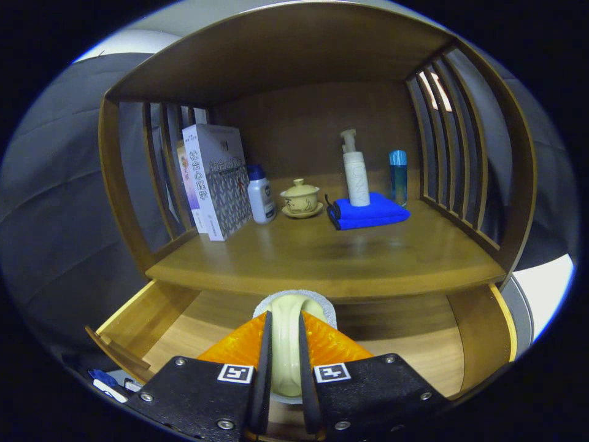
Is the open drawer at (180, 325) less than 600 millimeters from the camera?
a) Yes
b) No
a)
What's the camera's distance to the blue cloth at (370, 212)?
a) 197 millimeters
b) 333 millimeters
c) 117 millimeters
b)
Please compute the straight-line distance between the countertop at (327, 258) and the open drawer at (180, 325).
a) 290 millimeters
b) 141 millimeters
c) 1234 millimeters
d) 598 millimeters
a)
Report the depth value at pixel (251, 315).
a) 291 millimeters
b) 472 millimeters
a)
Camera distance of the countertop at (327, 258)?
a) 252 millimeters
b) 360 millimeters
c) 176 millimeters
a)
